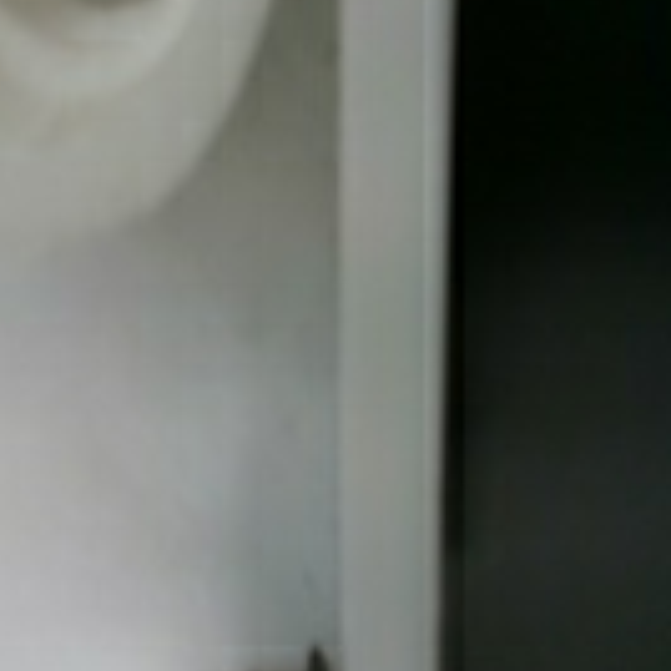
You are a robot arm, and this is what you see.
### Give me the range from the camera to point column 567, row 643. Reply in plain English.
From the lens, point column 567, row 643 is about 10.3 cm away.

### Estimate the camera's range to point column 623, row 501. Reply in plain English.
The depth of point column 623, row 501 is 10.0 cm.

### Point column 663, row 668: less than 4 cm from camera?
No.

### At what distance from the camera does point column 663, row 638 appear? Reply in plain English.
From the viewpoint of this photo, point column 663, row 638 is 10.4 cm away.

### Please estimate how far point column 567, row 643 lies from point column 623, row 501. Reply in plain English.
Measured point to point, point column 567, row 643 and point column 623, row 501 are 1.3 cm apart.

